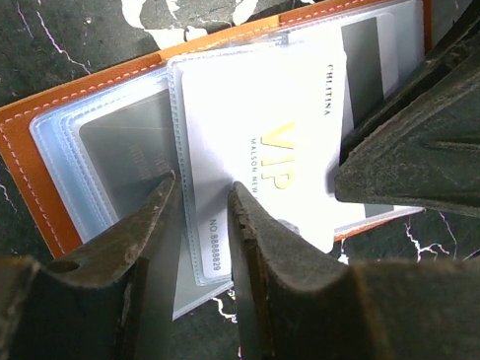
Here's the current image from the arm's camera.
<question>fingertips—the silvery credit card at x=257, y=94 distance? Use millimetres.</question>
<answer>It's 38 millimetres.</answer>
